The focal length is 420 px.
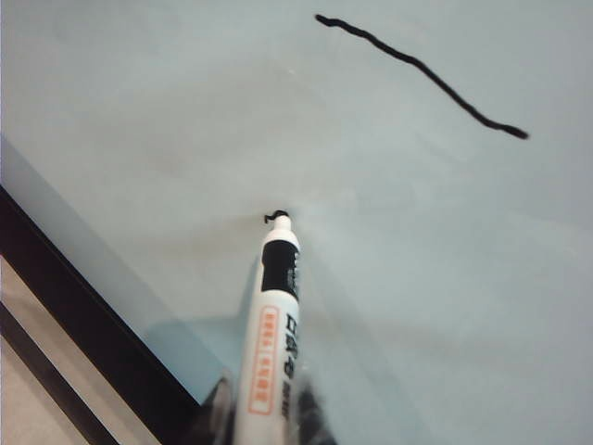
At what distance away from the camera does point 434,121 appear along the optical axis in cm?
13.0

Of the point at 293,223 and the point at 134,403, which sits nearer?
the point at 293,223

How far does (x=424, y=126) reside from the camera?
0.435 ft

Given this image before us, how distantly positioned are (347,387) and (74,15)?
0.785 feet

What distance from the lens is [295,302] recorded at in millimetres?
122

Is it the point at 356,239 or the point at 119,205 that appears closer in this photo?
the point at 356,239

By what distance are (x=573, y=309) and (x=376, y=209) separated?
0.223ft

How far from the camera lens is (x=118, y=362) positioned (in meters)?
0.34

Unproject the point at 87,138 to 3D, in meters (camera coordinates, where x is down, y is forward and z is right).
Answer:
(-0.052, 0.266, -0.134)

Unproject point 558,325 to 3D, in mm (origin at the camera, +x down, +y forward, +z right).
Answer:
(33, 132, 80)

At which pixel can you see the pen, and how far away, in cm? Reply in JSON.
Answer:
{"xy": [276, 324], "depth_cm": 11.0}

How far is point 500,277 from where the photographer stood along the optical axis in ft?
0.45

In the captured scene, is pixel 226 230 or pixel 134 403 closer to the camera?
pixel 226 230

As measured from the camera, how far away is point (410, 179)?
0.467 ft

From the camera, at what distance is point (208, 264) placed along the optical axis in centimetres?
23.8

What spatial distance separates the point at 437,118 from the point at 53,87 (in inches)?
9.74

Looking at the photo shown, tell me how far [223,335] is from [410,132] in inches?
6.92

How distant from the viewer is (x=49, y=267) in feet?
1.22
